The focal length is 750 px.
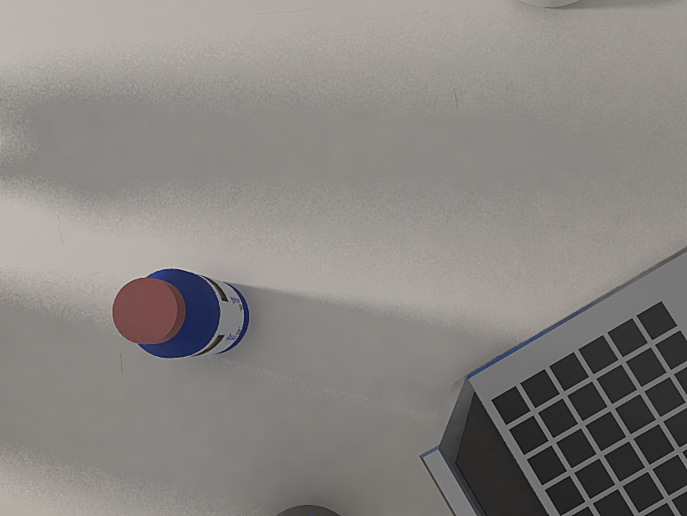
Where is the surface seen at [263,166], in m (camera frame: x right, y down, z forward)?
(-0.050, -0.057, 0.464)

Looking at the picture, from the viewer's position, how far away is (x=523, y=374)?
0.427 metres

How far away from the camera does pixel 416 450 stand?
1.441 feet

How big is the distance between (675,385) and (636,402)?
23 mm

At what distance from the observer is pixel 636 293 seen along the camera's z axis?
426mm

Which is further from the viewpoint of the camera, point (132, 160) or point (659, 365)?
point (132, 160)

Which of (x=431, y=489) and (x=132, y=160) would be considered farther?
(x=132, y=160)

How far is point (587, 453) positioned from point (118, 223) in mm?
310

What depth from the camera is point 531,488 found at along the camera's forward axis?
0.409 metres

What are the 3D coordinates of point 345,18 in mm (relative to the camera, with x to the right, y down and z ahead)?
(1, -150, 470)

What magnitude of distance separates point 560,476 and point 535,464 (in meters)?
0.015

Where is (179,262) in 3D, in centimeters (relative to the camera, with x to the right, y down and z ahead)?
(-10.1, 0.3, 46.3)

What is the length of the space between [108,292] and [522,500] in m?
0.272

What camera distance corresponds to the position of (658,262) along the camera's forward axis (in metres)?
0.434

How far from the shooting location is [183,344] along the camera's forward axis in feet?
1.188

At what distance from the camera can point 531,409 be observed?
424mm

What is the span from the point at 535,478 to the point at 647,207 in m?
0.170

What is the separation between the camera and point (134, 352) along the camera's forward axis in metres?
0.459

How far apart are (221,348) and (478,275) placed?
0.157 metres

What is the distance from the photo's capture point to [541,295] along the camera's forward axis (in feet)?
1.451
